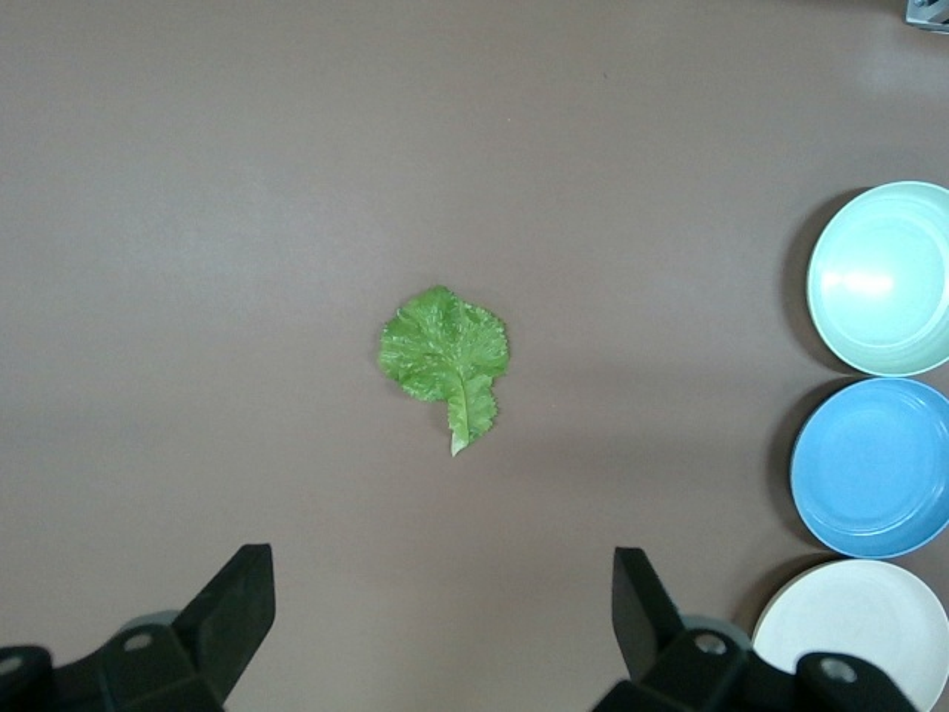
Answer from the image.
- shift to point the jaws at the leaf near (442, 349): Left by 2.7 centimetres, up by 3.9 centimetres
